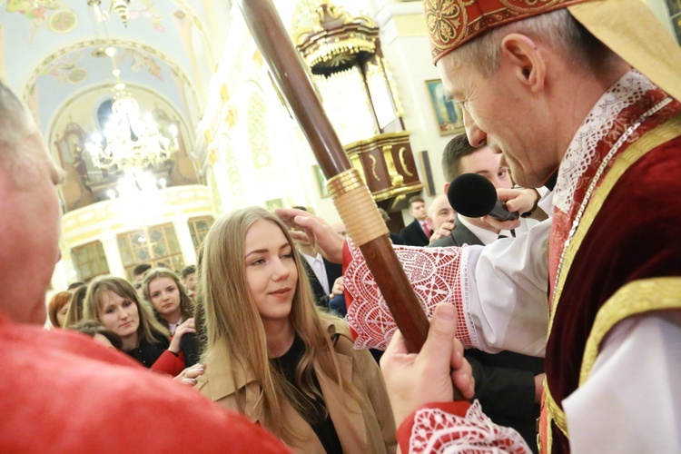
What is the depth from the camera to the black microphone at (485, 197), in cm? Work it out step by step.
Edges: (460, 174), (501, 221)
True span across the line of sight: about 17.4 cm
Span in the image = sqrt((501 - 460)^2 + (221 - 174)^2) = 62 px
Focal length: about 510 px
Depth = focal length * true span / span in the image = 510 * 17.4 / 62 = 143.1 cm
